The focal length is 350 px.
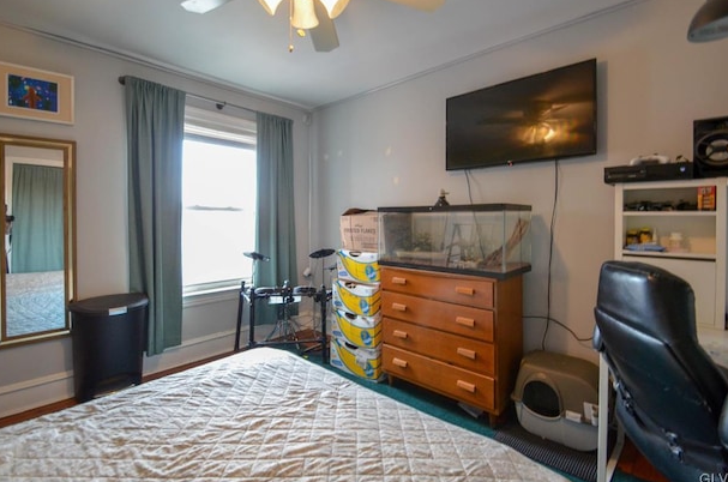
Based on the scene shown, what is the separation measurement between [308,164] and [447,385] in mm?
2745

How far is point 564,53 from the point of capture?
229 cm

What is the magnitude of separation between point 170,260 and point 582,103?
318 cm

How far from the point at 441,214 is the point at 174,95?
2.36m

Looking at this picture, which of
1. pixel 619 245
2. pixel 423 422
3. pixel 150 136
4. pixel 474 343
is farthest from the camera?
pixel 150 136

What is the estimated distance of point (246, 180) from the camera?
140 inches

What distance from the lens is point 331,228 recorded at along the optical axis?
12.8 feet

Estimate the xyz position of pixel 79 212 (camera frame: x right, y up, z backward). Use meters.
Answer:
(-2.03, 0.20, -2.48)

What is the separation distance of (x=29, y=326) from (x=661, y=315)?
3362 millimetres

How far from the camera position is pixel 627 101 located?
2.09 m

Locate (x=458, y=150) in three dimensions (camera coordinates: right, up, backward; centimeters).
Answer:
(73, 70, -273)

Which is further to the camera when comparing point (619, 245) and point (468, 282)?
point (468, 282)

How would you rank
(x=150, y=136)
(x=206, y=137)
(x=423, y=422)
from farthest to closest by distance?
(x=206, y=137) > (x=150, y=136) > (x=423, y=422)

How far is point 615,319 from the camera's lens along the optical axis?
3.77ft

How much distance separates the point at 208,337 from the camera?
3258 mm

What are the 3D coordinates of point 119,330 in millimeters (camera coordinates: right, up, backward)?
(-1681, -613, -2396)

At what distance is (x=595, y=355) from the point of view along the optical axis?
2.21 meters

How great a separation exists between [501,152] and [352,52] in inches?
52.4

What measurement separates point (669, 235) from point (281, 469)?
86.8 inches

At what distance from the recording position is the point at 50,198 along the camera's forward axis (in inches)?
92.9

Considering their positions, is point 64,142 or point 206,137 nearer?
point 64,142

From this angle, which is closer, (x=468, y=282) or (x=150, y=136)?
(x=468, y=282)

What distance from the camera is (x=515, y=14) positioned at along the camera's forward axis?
2180 millimetres
